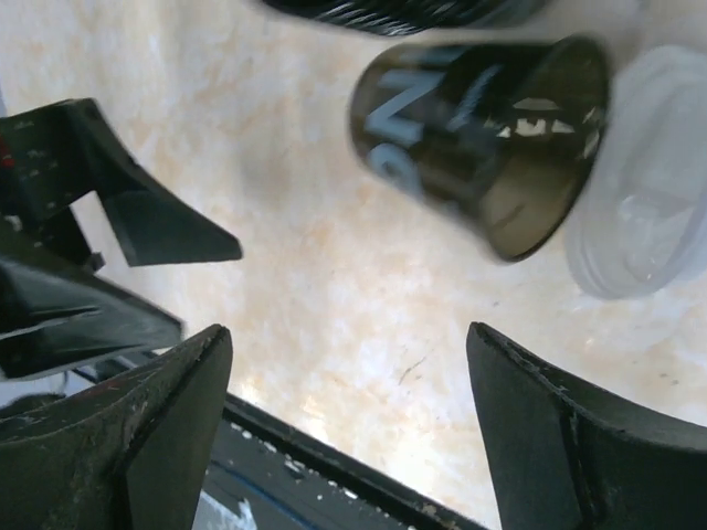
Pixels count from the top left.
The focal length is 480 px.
<question>Which one is farther, camera-wise: the spot at (x=123, y=45) or the spot at (x=647, y=149)? Answer in a sentence.</question>
<answer>From the camera's viewpoint, the farther of the spot at (x=123, y=45) and the spot at (x=647, y=149) is the spot at (x=123, y=45).</answer>
<question>Which one is farther, camera-wise: the spot at (x=646, y=48) or the spot at (x=489, y=122)? Answer in a sentence.</question>
<answer>From the camera's viewpoint, the farther of the spot at (x=646, y=48) and the spot at (x=489, y=122) is the spot at (x=646, y=48).</answer>
<question>Which one is farther, camera-wise: the spot at (x=417, y=141) or the spot at (x=322, y=144)? Answer in a sentence.</question>
<answer>From the camera's viewpoint, the farther of the spot at (x=417, y=141) and the spot at (x=322, y=144) is the spot at (x=322, y=144).</answer>
